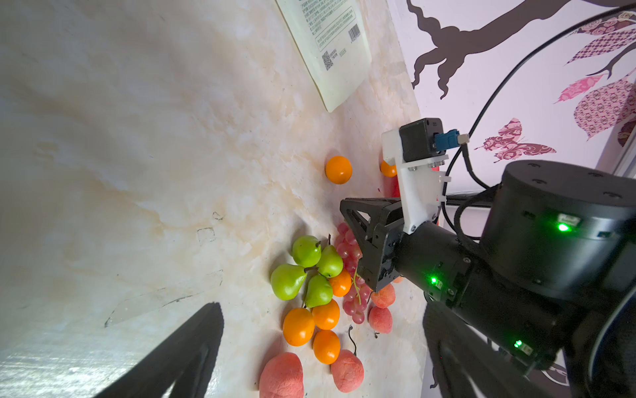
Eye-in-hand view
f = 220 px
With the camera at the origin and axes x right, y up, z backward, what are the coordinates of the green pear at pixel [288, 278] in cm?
-3.0, -7.6, -20.5
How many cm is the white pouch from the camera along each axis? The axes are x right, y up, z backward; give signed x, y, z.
0.5, 17.9, -25.6
